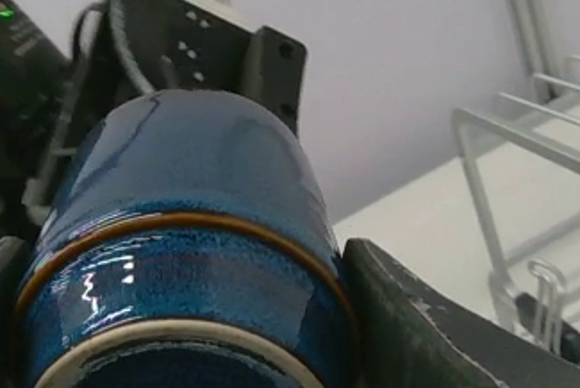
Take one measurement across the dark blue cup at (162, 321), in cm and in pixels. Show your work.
True size ≈ 5.6 cm
Endpoints: (16, 321), (352, 321)
Size in the image = 352 − 16 = 336 px
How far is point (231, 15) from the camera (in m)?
0.30
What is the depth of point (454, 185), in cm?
82.6
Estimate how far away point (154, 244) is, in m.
0.11
